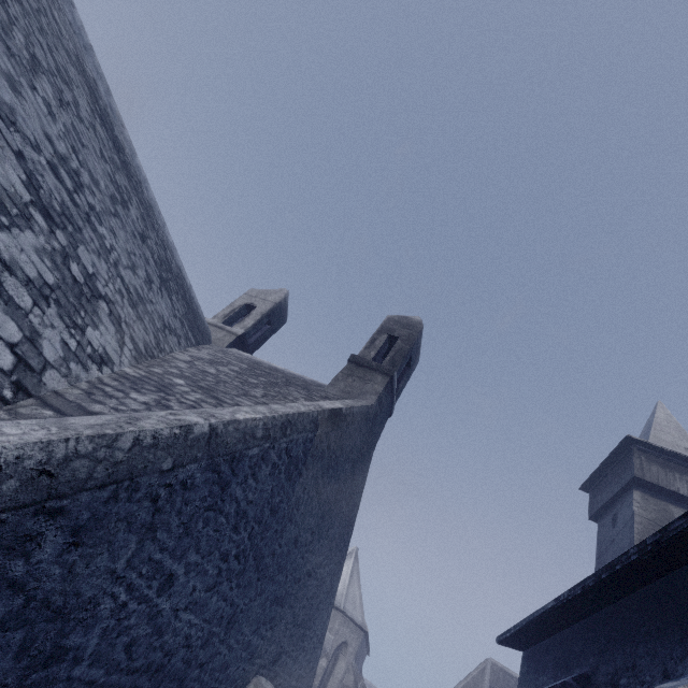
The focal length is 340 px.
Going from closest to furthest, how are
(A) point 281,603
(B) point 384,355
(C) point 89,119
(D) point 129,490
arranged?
(D) point 129,490, (C) point 89,119, (A) point 281,603, (B) point 384,355

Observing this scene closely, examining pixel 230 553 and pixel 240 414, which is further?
pixel 230 553

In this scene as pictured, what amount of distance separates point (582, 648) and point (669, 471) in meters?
9.32

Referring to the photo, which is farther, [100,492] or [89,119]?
[89,119]

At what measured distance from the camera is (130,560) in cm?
260

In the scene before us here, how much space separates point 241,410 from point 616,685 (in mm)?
7090

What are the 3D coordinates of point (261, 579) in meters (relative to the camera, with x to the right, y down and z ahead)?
(-1.25, 3.60, 5.24)

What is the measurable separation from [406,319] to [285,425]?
7358 mm

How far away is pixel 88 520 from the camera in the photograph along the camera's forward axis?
2154 mm

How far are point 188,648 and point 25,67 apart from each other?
7.06 metres

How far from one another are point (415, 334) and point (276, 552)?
22.5ft

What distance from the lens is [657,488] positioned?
39.9ft

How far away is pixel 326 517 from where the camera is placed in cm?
740

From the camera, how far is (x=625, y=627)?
5520 millimetres

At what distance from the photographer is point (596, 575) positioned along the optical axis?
5727 mm

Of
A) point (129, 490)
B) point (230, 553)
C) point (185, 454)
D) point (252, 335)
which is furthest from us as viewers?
point (252, 335)

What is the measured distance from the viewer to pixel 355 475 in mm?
8422

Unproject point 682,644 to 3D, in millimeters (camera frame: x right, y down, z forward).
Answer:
(4192, 3726, 4266)

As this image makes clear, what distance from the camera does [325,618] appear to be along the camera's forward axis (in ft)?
30.0

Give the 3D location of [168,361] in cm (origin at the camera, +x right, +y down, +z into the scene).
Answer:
(-309, 31, 604)

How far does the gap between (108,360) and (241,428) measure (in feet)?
7.32

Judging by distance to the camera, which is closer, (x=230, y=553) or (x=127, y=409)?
(x=127, y=409)

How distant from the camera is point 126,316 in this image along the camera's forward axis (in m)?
5.20
